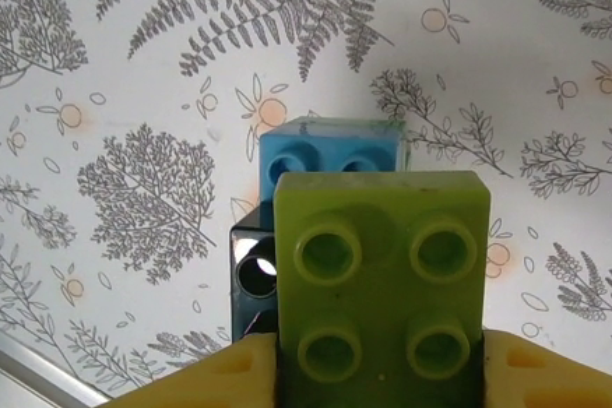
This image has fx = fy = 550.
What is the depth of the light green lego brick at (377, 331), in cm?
9.0
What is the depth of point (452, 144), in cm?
19.6
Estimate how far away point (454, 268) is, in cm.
8.5
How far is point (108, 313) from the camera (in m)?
0.226
